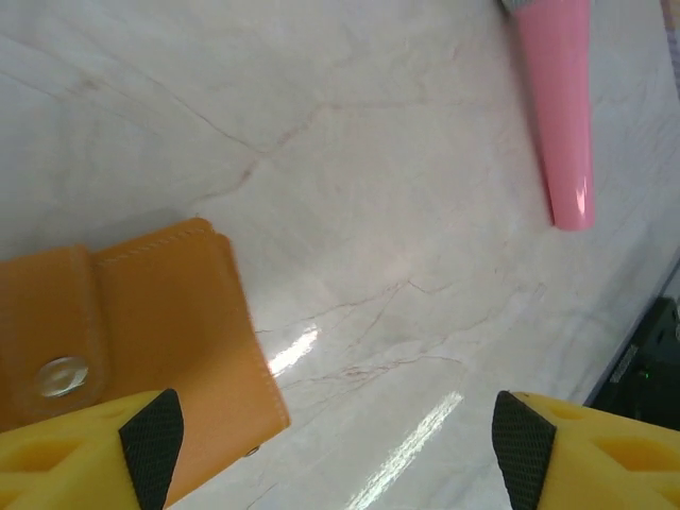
Operator: Is the snapped-shut card holder seen at [138, 319] nearer to the point the photo was taken from than the surface at [259, 398]? (yes/no)
Robot: Yes.
Operator: Now determine: the surface at [592, 396] or the surface at [211, 192], which is farther from the camera?
Robot: The surface at [592, 396].
Operator: Measure the straight-line distance from the snapped-shut card holder seen at [138, 319] to the surface at [115, 69].
Robot: Approximately 76 mm.
Operator: i need the depth for the surface at [115, 69]
Robot: Approximately 126 mm.
Operator: Check whether the surface at [394, 351] lies at a greater depth than the surface at [473, 267]. (yes/no)
Robot: No.
Operator: Compute the depth of the surface at [617, 150] in camera coordinates.
Robot: Approximately 324 mm.
